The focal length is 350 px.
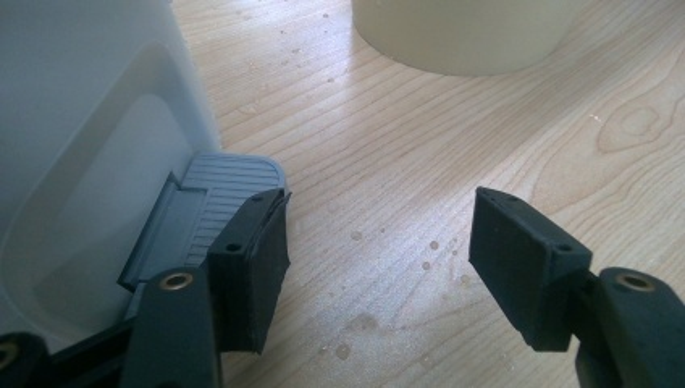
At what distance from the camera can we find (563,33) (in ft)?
0.63

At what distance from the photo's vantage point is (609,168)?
15.5 cm

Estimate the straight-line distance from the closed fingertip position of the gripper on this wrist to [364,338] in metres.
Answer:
0.04

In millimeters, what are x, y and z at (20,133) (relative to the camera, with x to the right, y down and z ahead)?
(-56, -11, 60)

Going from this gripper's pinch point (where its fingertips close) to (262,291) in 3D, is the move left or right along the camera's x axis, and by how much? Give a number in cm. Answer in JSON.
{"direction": "left", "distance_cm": 2.7}

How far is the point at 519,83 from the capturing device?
0.19 m

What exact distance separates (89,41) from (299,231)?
9.1cm

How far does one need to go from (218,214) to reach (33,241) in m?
0.04

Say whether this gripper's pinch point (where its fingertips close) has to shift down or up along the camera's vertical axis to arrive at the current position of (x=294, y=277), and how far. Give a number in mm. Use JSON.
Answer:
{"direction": "down", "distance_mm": 23}

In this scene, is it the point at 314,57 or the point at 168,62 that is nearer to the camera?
the point at 168,62

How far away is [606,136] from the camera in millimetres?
166

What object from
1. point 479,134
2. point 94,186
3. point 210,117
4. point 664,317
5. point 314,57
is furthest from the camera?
point 314,57

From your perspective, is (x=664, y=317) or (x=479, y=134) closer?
(x=664, y=317)

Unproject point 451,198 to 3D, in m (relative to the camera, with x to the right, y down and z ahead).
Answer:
(0.046, 0.002, 0.148)

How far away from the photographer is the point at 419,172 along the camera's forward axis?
0.513 ft

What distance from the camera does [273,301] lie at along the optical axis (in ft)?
0.28

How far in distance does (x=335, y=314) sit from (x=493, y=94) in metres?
0.14

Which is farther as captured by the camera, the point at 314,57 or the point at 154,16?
the point at 314,57

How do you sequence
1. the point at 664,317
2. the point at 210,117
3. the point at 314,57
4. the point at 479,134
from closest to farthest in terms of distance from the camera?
the point at 664,317 < the point at 210,117 < the point at 479,134 < the point at 314,57

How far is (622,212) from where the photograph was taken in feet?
0.47

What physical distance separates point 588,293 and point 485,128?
117 millimetres

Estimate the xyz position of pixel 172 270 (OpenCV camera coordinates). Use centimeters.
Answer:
(-3.2, 1.4, 6.6)

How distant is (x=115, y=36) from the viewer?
0.08 meters

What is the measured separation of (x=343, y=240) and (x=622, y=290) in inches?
3.62

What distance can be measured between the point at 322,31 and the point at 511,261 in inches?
7.39

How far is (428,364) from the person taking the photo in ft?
0.37

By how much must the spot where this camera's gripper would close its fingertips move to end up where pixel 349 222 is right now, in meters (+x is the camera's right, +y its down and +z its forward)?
(-0.007, 0.004, 0.029)
